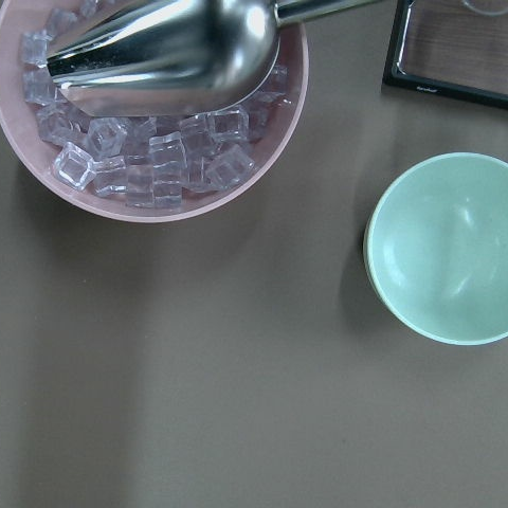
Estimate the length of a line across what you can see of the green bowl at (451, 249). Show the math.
True size ≈ 13.1 cm
Edges: (444, 155), (444, 342)
Apparent size = 342 − 155 = 187 px
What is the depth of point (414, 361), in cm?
39.1
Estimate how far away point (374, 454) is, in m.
0.388
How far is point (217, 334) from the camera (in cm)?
39.2
